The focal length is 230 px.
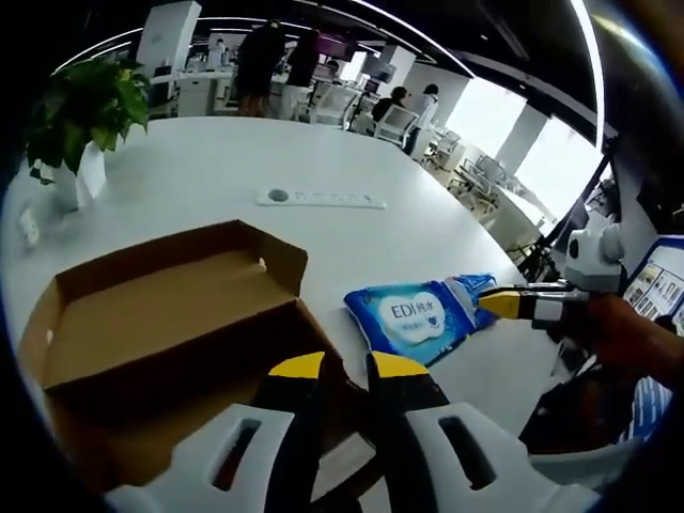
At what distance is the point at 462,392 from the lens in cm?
25.2

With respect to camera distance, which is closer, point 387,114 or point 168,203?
point 168,203

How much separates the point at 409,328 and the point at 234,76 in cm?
289.2

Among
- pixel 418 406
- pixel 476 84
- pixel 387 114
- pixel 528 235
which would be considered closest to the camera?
pixel 418 406

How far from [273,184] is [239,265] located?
262 mm

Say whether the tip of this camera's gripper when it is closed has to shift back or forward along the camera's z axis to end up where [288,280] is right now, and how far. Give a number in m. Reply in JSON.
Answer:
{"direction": "forward", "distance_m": 0.068}

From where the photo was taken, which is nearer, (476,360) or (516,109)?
(476,360)

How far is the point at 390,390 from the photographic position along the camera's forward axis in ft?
0.24

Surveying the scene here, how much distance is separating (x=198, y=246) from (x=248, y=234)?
6.9cm

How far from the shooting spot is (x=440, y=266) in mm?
440

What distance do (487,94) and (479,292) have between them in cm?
560.7

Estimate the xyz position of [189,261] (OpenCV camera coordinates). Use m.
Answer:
(-0.198, 0.008, 0.227)

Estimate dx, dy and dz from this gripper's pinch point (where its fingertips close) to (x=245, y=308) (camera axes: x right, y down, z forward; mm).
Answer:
(-80, -8, 37)

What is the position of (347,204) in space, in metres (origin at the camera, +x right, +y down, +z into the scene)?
(-0.006, -0.107, 0.475)

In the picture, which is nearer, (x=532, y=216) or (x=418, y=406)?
(x=418, y=406)

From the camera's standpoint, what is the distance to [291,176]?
18.89 inches

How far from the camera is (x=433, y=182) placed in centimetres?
84.5

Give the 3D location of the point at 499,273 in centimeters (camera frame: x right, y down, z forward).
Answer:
(41.9, 5.2, 53.3)

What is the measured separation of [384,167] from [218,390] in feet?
2.50

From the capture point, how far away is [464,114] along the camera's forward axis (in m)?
4.04

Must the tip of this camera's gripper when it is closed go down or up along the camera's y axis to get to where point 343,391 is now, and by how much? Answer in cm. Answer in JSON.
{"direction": "down", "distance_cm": 5.7}

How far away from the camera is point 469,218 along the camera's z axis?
71.6 centimetres

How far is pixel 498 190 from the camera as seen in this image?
1.85 metres

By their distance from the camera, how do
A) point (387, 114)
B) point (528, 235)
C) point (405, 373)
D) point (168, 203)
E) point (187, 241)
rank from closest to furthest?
point (405, 373)
point (187, 241)
point (168, 203)
point (528, 235)
point (387, 114)

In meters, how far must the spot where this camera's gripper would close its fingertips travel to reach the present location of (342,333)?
0.15

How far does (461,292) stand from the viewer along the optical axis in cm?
33.0

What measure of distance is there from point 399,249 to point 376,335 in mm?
224
